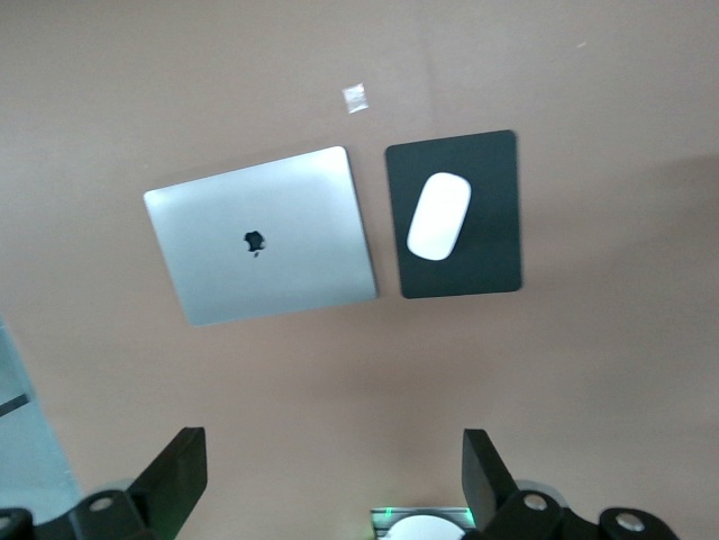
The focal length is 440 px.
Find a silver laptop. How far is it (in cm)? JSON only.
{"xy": [261, 241], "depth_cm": 60.5}
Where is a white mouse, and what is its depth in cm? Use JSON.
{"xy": [438, 219], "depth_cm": 56.7}
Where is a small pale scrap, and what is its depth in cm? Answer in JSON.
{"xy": [355, 98], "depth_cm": 53.9}
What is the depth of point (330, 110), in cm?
54.9
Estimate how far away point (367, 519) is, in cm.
74.5
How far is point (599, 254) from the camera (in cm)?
54.8
